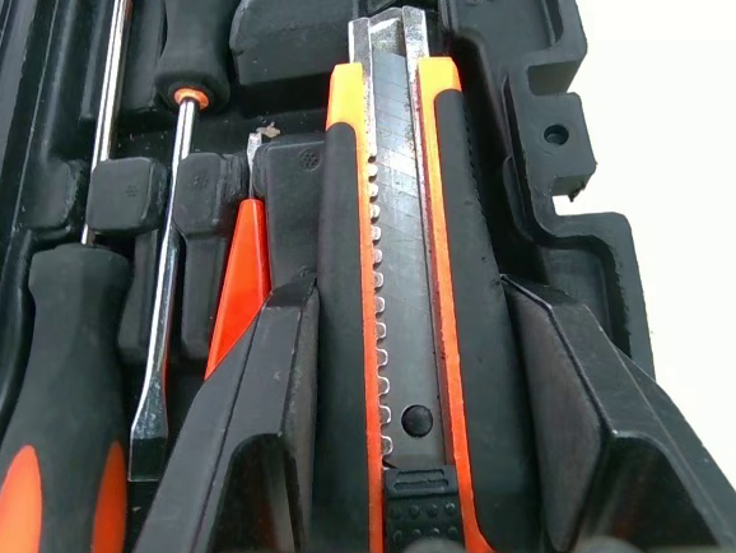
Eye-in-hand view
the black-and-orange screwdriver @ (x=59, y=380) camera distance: 10.7 cm
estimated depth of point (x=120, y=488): 10.6 cm
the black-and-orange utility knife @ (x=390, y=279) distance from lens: 8.8 cm
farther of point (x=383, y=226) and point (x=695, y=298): point (x=695, y=298)
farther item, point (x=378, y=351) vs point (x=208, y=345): point (x=208, y=345)
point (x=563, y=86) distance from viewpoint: 11.1 cm
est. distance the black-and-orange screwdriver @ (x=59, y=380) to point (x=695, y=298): 14.4 cm
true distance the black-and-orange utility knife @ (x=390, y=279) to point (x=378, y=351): 1.3 cm
